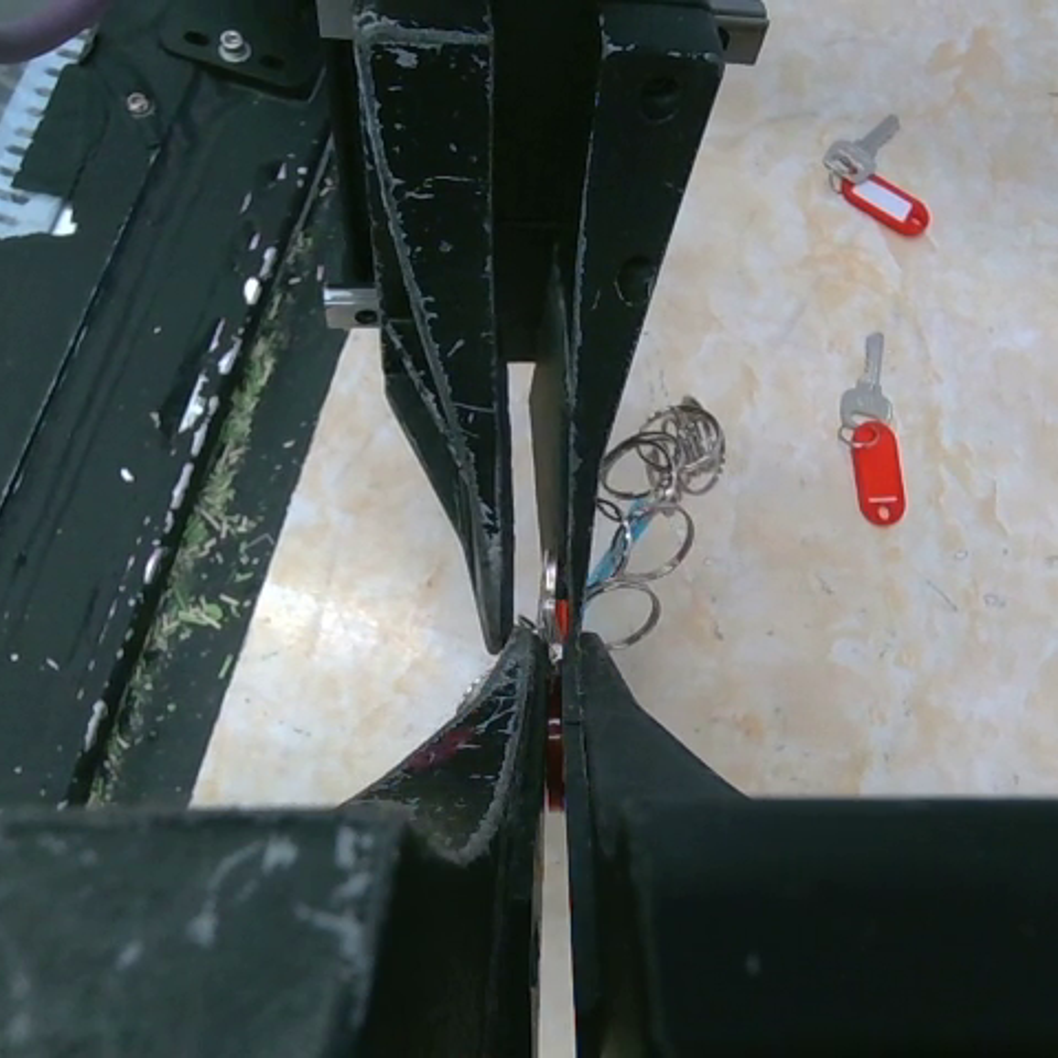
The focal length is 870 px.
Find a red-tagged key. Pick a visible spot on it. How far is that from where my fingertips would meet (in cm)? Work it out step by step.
Where the fingertips would meet: at (564, 653), depth ≈ 14.9 cm
Red-tagged key: at (873, 441), depth ≈ 39.4 cm
Forward = object depth - fingertip depth = 39.4 - 14.9 = 24.5 cm
Right of the fingertips ≈ 13.5 cm
Down from the fingertips ≈ -6.3 cm
Distance = √(forward² + right² + down²) = √(24.5² + 13.5² + (-6.3)²) = 28.7 cm
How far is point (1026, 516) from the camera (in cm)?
40.2
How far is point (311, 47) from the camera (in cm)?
39.5
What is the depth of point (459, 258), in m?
0.156
